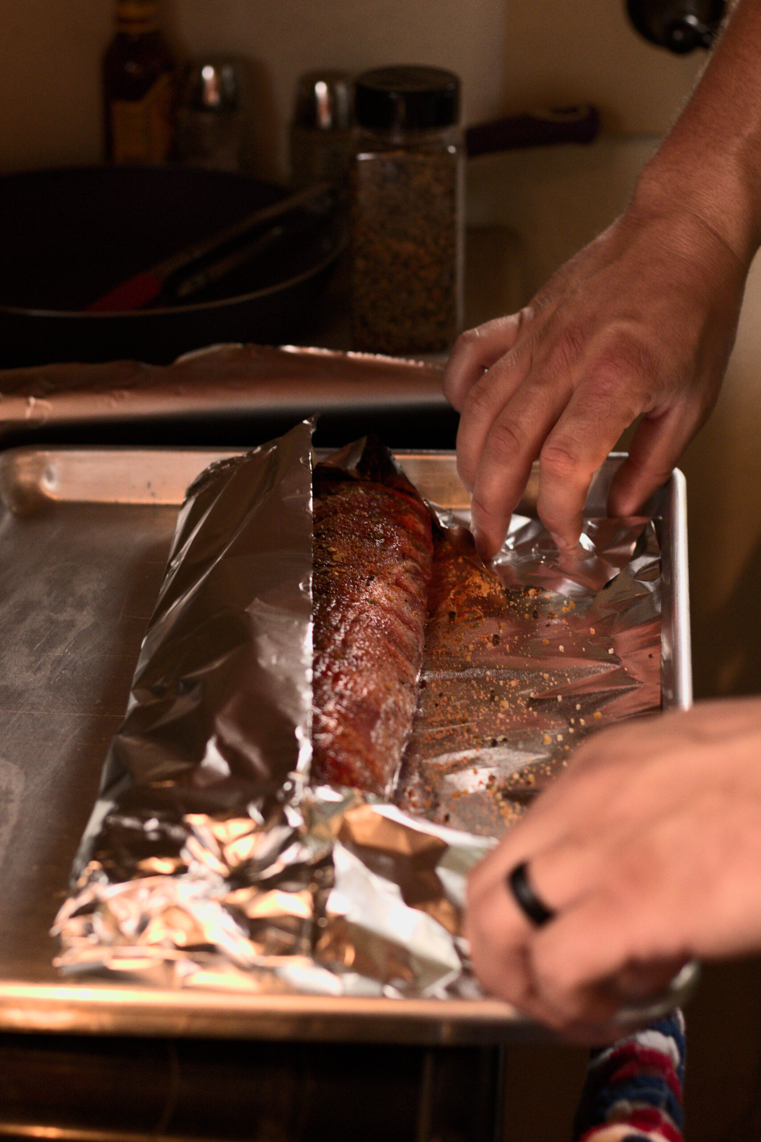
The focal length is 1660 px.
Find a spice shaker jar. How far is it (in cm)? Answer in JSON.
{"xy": [407, 210], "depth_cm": 101.1}
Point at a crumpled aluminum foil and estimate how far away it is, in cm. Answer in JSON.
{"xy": [244, 751], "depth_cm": 69.3}
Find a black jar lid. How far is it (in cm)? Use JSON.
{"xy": [406, 98], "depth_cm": 96.4}
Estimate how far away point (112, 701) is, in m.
0.784
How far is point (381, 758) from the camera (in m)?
0.729
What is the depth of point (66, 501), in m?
0.922
